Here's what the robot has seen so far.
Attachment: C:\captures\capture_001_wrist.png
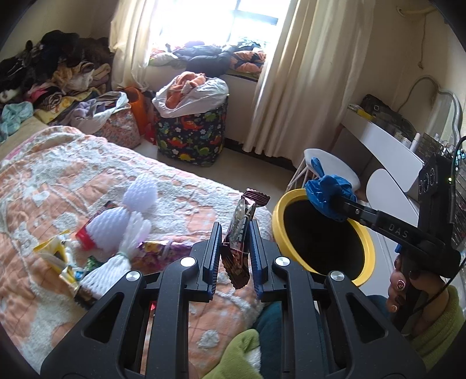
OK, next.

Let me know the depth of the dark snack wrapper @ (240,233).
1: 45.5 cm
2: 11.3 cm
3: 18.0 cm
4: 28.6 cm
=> 2: 11.3 cm
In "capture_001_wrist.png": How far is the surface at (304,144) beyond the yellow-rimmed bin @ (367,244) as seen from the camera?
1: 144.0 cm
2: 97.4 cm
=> 2: 97.4 cm
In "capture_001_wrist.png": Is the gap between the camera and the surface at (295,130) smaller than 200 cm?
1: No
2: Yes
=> 2: Yes
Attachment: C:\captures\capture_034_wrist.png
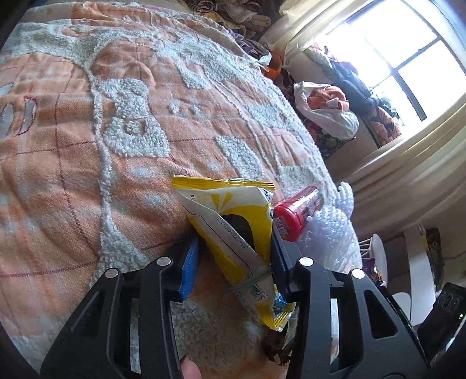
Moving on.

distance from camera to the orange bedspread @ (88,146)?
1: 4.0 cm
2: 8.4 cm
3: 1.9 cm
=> 2: 8.4 cm
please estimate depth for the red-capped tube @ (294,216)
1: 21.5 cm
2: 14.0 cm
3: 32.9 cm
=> 2: 14.0 cm
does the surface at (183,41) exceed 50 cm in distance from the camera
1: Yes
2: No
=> 2: No
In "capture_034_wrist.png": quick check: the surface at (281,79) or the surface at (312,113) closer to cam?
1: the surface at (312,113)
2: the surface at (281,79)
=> 1: the surface at (312,113)
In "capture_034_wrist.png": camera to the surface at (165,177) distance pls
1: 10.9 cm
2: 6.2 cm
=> 1: 10.9 cm
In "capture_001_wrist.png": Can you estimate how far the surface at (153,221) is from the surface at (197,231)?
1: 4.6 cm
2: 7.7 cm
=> 2: 7.7 cm
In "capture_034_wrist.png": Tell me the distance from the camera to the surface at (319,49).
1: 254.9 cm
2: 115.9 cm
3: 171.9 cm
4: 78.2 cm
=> 2: 115.9 cm
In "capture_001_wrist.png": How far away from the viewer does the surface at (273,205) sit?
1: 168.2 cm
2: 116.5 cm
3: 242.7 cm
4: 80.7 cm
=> 2: 116.5 cm
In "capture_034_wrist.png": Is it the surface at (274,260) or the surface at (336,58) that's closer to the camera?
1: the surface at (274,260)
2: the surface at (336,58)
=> 1: the surface at (274,260)
